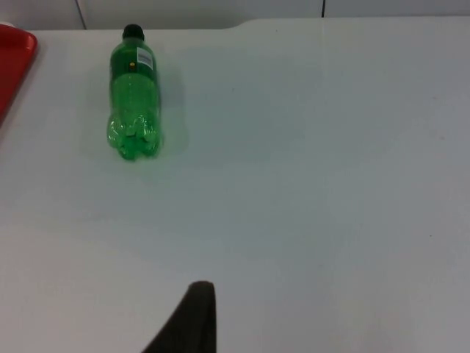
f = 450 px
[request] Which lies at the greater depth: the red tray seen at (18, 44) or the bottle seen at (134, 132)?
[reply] red tray
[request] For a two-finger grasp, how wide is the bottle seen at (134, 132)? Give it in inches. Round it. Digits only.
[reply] 2
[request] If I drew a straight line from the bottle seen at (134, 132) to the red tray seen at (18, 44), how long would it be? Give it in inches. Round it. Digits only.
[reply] 13
